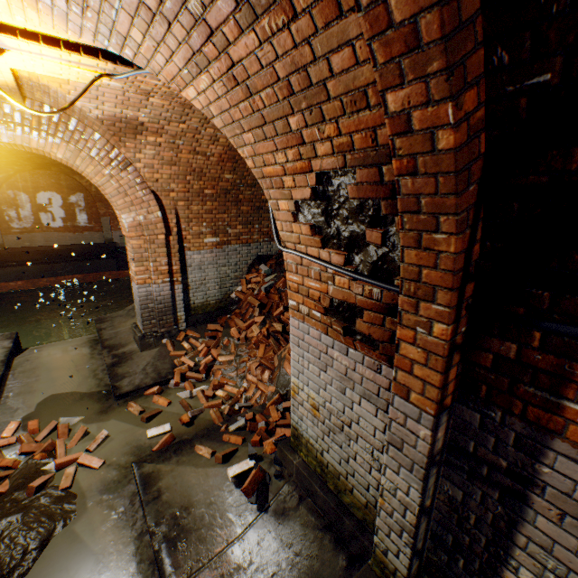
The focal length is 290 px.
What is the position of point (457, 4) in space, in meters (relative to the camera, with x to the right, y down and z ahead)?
(0.50, -0.84, 0.86)

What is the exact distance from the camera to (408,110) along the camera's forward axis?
1077 millimetres

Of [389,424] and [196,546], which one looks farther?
[196,546]

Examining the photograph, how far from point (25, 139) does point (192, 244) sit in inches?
124

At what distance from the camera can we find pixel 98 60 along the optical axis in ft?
9.78

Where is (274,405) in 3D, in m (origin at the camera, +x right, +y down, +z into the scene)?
(-0.23, 1.83, 4.52)

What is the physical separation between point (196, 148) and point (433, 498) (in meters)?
6.03

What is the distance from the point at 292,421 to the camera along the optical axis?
3189 millimetres

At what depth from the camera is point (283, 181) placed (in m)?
2.28

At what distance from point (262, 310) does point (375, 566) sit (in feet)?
15.6

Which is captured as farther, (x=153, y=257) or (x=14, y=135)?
(x=153, y=257)

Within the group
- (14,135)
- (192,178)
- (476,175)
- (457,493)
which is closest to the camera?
(476,175)

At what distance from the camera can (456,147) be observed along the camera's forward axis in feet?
3.40

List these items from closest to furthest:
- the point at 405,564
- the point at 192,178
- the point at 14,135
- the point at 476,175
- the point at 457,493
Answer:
the point at 476,175, the point at 457,493, the point at 405,564, the point at 14,135, the point at 192,178

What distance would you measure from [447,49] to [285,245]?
185 cm

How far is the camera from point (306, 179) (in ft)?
6.77

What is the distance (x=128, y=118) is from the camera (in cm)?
448

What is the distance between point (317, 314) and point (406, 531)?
1.56m

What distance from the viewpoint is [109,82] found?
3516 millimetres

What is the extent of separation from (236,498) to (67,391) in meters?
4.12

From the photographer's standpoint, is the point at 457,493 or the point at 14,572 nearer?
the point at 457,493

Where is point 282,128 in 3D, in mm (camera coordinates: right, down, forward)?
(-45, -1076, 1940)

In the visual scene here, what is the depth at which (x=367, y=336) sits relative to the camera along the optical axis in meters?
2.08
